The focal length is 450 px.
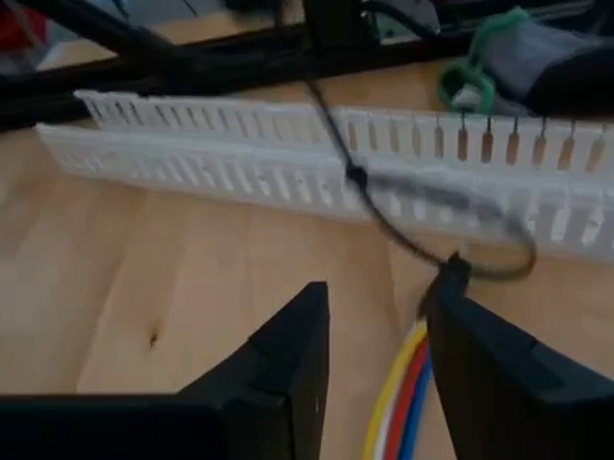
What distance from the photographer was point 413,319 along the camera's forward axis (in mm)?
230

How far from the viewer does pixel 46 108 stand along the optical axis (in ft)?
1.40

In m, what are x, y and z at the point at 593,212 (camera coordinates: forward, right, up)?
(0.207, 0.136, 0.008)

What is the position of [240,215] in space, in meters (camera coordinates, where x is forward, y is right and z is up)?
(0.307, -0.044, 0.010)

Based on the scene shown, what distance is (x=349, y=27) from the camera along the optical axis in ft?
1.20

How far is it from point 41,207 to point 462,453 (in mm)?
366

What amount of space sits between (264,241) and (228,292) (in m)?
0.04

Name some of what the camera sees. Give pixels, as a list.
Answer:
- thin black tie (438, 232)
- cables (399, 393)

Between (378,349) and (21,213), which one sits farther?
(21,213)

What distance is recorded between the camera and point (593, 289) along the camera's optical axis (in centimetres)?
21.7

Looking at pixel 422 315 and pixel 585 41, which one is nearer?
pixel 422 315

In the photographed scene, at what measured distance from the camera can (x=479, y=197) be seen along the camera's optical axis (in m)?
0.23

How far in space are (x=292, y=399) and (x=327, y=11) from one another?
357 mm

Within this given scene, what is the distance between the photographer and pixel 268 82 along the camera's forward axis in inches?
15.61

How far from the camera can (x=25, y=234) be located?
13.35 inches

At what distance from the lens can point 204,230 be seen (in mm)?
304

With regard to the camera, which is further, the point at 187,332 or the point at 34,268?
the point at 34,268

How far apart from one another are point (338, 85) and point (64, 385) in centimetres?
29.0
